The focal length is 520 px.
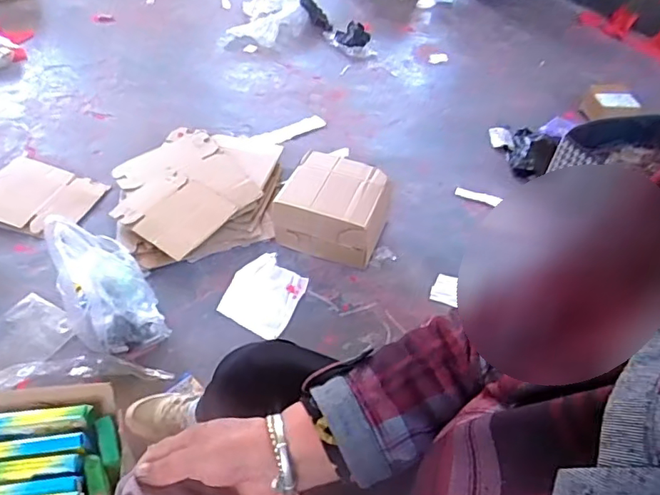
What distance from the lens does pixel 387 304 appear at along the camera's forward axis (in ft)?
3.838

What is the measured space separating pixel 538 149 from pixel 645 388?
1538mm

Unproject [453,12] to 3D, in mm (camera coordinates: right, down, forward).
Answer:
(616, -1177, 2614)

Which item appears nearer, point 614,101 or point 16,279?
point 16,279

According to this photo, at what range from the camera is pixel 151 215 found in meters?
1.263

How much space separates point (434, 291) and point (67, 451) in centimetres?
81.8

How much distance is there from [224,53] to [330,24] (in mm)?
498

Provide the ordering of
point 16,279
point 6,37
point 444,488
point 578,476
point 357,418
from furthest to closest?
1. point 6,37
2. point 16,279
3. point 357,418
4. point 444,488
5. point 578,476

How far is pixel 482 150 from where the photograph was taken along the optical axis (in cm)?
167.5

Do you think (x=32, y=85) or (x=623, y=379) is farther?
(x=32, y=85)

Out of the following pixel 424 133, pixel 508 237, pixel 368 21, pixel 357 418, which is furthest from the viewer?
pixel 368 21

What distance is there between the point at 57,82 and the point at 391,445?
200.3 cm

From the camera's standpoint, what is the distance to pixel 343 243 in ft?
3.979

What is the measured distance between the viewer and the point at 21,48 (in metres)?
2.072

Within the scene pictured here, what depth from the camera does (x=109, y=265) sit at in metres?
0.998

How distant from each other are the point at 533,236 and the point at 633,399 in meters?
1.255

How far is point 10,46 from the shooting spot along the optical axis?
6.607ft

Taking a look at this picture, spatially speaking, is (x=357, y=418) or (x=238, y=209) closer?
(x=357, y=418)

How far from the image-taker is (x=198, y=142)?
4.874ft

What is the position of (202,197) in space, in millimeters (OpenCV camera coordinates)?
(-325, -129, 1303)

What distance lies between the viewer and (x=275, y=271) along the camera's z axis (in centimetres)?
121.3

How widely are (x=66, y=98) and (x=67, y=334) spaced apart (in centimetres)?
110.6

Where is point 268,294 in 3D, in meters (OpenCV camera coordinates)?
(-0.140, 0.108, 1.165)
